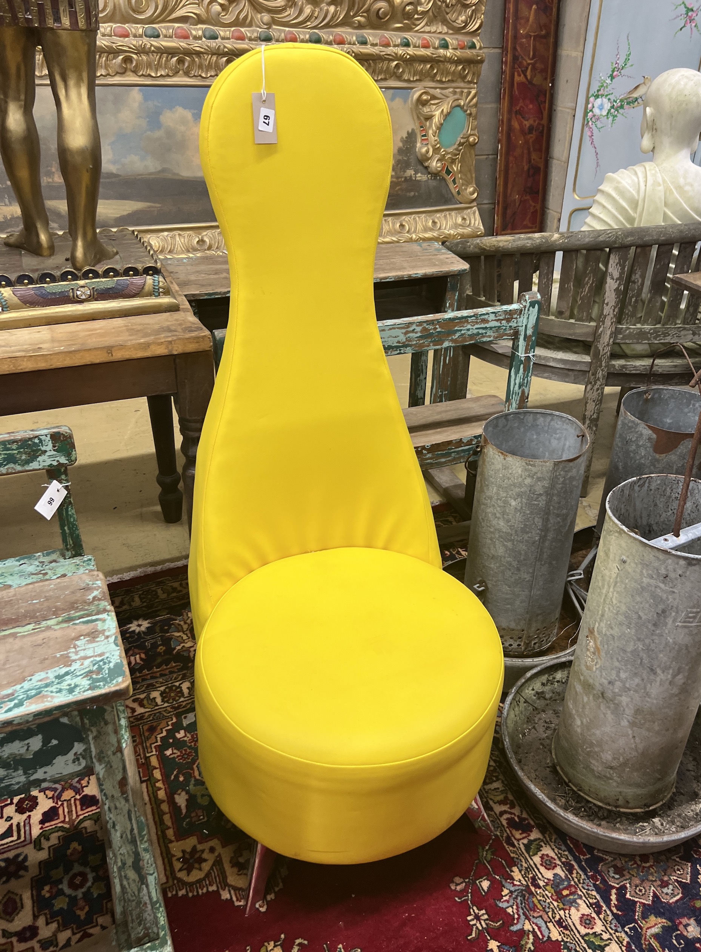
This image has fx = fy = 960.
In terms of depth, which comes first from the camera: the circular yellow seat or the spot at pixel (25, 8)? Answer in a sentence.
Looking at the circular yellow seat and the spot at pixel (25, 8), what sits nearer the lens is the circular yellow seat.
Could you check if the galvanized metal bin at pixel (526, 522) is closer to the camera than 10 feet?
yes
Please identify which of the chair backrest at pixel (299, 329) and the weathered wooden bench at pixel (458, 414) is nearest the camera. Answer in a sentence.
Between the weathered wooden bench at pixel (458, 414) and the chair backrest at pixel (299, 329), the nearer to the camera turns out to be the chair backrest.
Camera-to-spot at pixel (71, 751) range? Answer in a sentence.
The depth at the spot at pixel (71, 751) is 3.9 feet.
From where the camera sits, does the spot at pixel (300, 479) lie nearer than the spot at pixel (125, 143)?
yes
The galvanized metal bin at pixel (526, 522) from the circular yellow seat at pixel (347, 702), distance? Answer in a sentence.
The distance of the galvanized metal bin at pixel (526, 522) from the circular yellow seat at pixel (347, 702) is about 1.8 feet.
